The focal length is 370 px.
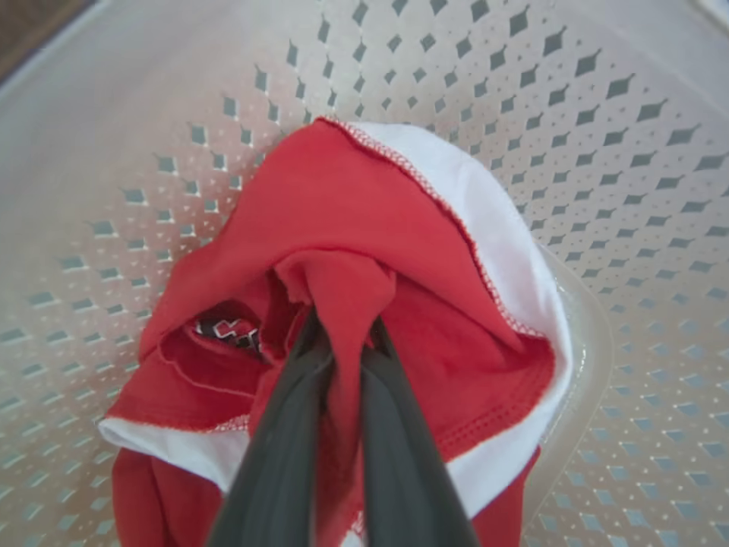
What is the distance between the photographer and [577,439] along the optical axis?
20.3 centimetres

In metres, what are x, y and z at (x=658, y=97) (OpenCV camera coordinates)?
(0.101, -0.061, 0.130)

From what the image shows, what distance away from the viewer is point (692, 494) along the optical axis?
15.3 centimetres

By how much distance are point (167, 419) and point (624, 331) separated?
0.23 metres

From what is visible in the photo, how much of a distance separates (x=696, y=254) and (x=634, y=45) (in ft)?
0.29

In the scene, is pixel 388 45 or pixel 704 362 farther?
pixel 704 362

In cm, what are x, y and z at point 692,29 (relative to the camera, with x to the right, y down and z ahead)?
(9.9, -7.4, 11.2)

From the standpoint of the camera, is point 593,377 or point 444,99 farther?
point 593,377

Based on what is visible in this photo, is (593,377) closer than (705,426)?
No

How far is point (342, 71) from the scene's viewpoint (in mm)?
144

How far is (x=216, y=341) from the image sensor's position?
16.3 cm

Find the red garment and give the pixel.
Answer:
(352,197)

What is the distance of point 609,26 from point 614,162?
5.3 centimetres

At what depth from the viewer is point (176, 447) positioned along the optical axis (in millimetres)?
138

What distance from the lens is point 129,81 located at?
9.1 cm

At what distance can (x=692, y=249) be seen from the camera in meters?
0.15

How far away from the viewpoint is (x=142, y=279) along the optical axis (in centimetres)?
14.1

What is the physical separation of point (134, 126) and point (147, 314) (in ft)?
0.28
